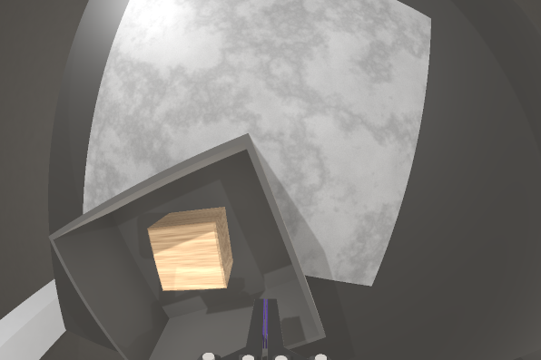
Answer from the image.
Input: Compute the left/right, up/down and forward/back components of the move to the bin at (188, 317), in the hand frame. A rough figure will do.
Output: Left by 7cm / down by 6cm / forward by 7cm.
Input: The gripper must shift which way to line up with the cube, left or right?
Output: Left.
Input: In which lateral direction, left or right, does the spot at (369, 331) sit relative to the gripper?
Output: Right.
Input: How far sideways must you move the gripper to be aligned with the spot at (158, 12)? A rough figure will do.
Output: Left by 9cm.
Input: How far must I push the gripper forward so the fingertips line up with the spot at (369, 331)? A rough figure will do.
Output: 8cm.
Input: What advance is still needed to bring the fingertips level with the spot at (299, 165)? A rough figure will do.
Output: 8cm.
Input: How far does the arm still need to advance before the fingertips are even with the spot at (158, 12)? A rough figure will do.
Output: 7cm.
